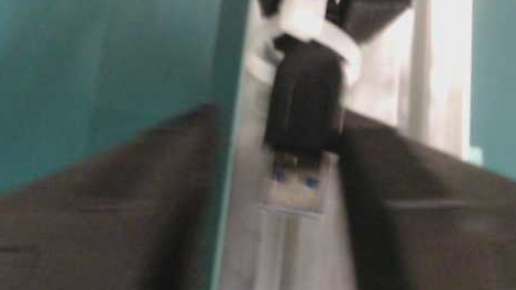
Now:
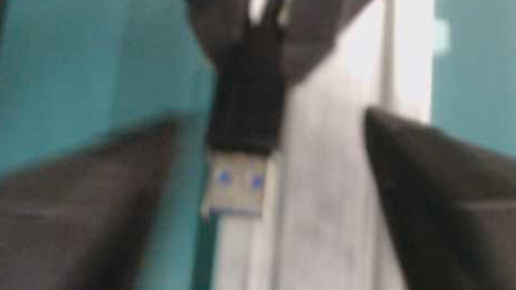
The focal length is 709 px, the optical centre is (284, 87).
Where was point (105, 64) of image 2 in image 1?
hidden
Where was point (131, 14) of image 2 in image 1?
[102, 135]
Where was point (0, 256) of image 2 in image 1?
on the gripper
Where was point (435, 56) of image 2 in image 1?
hidden
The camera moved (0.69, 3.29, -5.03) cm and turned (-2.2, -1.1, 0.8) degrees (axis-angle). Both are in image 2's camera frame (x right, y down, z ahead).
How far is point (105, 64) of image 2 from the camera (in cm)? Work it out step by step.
In image 1: hidden, so can't triangulate
Depth ≈ 24.9 cm
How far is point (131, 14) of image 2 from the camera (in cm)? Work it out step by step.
In image 1: (102, 135)
Lens distortion: small
Corrected for the turn = (102, 135) rotated by (2.2, 1.1, -0.8) degrees = (117, 110)
Shift in y = 110 - 14 = 96 px
Pixels from centre = 110 - 87 = 23 px
Depth = (focal length * move down - pixels from centre * move ahead) / shift = (709 * 3.29 - 23 * (-5.03)) / 96 = (2332.61 - (-115.69)) / 96 = 2448.3 / 96 = 25.5 cm
